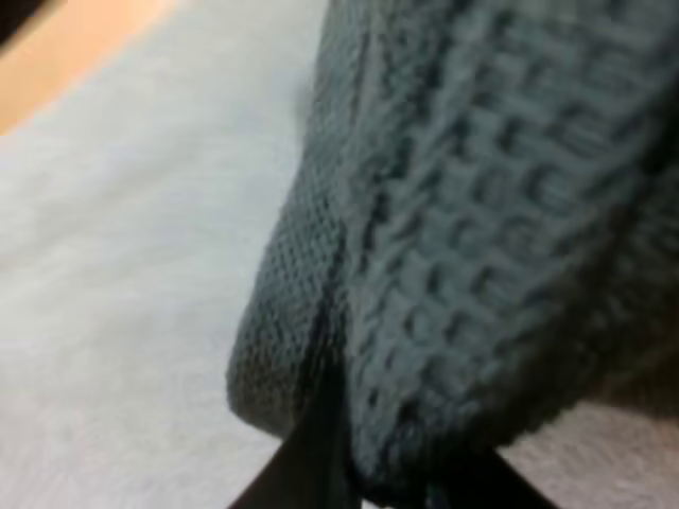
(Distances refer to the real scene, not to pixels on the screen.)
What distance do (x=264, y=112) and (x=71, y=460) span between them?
8.99 inches

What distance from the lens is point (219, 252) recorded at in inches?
12.43

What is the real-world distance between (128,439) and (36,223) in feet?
0.555

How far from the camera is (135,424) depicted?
1.119ft

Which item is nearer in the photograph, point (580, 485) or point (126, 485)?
point (580, 485)

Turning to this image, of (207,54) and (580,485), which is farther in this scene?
(207,54)

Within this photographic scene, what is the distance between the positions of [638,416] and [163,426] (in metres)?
0.226

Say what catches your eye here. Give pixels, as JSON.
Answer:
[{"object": "knit cloth", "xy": [509, 213]}]

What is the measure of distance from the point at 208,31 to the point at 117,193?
0.107m

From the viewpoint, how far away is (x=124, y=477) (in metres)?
0.341

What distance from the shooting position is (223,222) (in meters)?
0.315

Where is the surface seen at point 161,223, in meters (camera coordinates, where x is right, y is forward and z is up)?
(-0.099, 0.345, 0.022)

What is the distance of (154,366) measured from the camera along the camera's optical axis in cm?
33.7

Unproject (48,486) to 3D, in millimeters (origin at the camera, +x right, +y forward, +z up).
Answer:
(-175, 382, -130)

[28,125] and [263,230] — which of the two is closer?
[263,230]

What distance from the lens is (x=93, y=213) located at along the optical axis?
385 mm

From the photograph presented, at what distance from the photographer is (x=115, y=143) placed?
377mm

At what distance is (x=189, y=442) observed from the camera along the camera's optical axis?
0.314 m
